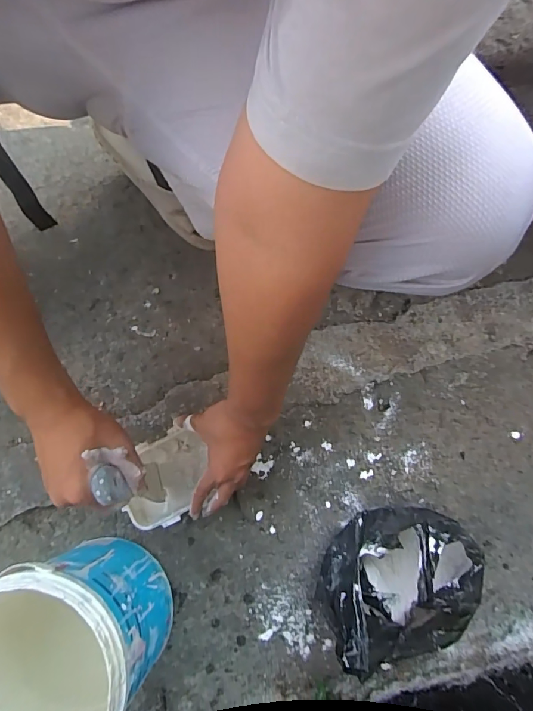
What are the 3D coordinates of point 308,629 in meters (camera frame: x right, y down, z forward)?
(0.054, 0.352, 0.548)

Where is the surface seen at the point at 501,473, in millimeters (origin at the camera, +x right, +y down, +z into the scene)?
(327, 165, 594)

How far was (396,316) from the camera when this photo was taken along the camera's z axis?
0.649 m

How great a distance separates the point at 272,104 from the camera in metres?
0.195

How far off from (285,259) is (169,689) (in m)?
0.572

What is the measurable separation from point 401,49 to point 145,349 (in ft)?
1.751

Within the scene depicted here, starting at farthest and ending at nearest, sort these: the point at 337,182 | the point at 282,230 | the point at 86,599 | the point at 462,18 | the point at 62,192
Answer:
1. the point at 62,192
2. the point at 86,599
3. the point at 282,230
4. the point at 337,182
5. the point at 462,18

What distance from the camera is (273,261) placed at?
246mm

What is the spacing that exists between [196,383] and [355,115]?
18.98 inches

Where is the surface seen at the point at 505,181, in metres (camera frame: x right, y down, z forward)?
(0.152, -0.111, 0.272)

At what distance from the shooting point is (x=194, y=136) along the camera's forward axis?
306 mm

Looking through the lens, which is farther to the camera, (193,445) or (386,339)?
(386,339)

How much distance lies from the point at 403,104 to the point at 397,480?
0.514 m

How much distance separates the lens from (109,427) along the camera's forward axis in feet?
1.335

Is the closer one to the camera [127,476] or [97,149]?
[127,476]

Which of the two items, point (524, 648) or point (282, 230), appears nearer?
point (282, 230)

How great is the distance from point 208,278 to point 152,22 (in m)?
0.401

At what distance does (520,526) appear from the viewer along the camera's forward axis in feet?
1.891

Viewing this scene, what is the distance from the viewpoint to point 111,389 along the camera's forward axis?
2.048 ft

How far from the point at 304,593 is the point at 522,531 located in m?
0.305

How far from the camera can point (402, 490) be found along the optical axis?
59.0cm

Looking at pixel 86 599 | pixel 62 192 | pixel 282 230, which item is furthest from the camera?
pixel 62 192

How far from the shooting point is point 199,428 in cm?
50.2
